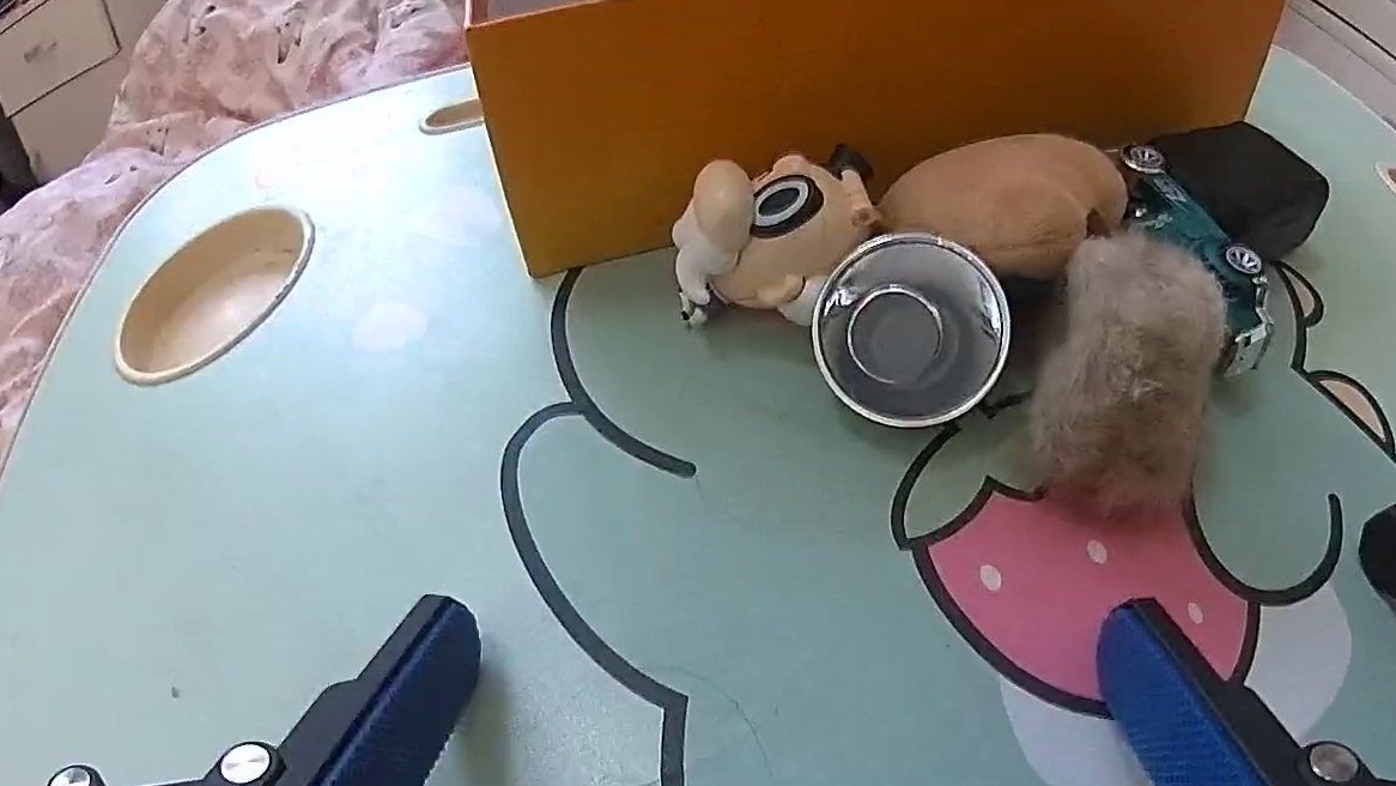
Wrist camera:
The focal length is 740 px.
Q: Does nudging the black-ringed eye at (785, 203) on its right side, as the camera sees it, move it farther or closer, relative to the fluffy brown pompom at (1118, 403)?
A: Farther.
Q: If someone named the wrong side of the black-ringed eye at (785, 203) for the tan plush toy at (1018, 203) from the camera's view, which side would a correction say: left or right?
A: Right.
Q: Does the small shiny metal bowl at (911, 316) come before or after the image centre in a right-to-left scan?
A: Before.
